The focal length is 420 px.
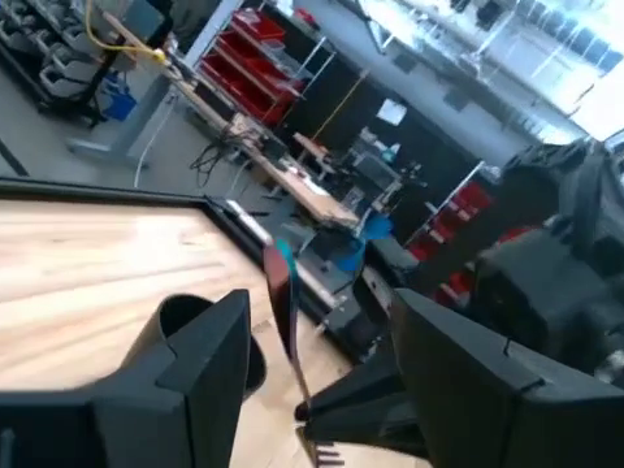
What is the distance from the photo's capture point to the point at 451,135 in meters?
4.456

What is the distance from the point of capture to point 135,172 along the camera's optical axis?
9.651 ft

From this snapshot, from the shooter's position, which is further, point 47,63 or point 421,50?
point 421,50

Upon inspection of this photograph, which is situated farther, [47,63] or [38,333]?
[47,63]

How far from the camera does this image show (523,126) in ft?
14.040

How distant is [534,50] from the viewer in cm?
403.9

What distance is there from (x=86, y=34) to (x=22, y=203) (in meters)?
2.658

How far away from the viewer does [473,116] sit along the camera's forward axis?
4.405m

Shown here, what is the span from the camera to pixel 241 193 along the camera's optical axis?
11.892 feet

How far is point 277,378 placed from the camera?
0.506 m

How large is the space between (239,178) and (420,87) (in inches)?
88.32

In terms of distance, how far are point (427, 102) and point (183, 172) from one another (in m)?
2.648

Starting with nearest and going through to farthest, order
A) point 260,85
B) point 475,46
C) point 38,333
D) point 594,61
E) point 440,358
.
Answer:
point 440,358
point 38,333
point 594,61
point 475,46
point 260,85

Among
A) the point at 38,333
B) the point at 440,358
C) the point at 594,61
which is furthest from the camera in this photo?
the point at 594,61

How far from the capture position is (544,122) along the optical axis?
4227 millimetres

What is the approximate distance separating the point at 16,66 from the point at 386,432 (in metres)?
3.426

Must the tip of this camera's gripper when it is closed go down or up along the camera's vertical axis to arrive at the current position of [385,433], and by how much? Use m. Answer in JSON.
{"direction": "down", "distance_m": 0.074}

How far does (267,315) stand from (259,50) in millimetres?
4911

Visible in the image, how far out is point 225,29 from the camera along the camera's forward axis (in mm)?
5009

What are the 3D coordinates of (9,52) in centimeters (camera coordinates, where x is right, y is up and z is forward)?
(-204.6, 122.9, 270.9)

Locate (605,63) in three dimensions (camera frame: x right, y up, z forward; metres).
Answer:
(2.349, 1.374, 3.522)

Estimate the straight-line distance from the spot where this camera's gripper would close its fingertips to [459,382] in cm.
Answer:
4.3

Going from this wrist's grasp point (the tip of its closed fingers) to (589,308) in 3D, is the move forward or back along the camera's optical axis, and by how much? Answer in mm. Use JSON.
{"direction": "forward", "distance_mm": 68}

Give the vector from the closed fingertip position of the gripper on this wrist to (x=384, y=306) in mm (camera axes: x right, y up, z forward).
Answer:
(44, -27, 171)

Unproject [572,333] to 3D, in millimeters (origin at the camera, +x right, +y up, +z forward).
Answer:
(105, -40, 176)

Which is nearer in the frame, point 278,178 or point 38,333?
point 38,333

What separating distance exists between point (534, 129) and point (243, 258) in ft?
14.211
